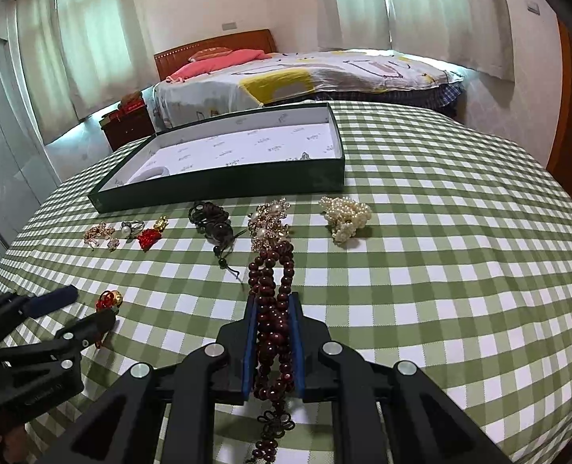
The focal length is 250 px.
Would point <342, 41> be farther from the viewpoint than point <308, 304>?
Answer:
Yes
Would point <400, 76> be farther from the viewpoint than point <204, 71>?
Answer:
No
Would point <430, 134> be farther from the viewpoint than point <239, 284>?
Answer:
Yes
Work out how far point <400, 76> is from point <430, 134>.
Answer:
0.778 m
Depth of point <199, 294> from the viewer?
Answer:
0.159 m
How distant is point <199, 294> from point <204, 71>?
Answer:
2.161 m
